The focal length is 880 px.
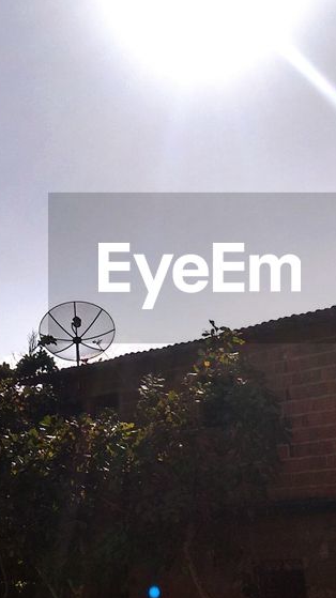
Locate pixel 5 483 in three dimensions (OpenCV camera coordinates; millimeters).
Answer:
(-2388, 2707, 13017)

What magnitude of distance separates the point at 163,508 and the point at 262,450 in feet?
5.51

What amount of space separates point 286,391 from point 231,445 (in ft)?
6.83

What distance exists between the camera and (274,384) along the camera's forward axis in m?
14.4

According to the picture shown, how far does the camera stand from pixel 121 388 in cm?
1724

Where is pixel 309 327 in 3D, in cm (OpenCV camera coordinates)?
(227, 46, 1409)

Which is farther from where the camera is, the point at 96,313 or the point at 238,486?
the point at 96,313

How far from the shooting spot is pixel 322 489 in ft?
44.3

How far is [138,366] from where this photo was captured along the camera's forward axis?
16977mm

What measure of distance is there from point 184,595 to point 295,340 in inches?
187

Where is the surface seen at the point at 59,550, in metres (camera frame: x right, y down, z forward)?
(-1.64, 3.78, 13.36)

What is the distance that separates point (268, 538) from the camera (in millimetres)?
13910

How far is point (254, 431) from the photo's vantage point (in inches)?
494

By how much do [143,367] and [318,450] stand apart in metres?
4.40

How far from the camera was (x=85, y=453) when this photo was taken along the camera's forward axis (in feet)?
42.4

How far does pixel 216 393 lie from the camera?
12646 mm

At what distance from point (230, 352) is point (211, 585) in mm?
4171

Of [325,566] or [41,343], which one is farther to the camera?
[41,343]

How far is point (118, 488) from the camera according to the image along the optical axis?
12713 millimetres

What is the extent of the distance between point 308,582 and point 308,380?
3028mm

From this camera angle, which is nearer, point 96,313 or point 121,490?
point 121,490
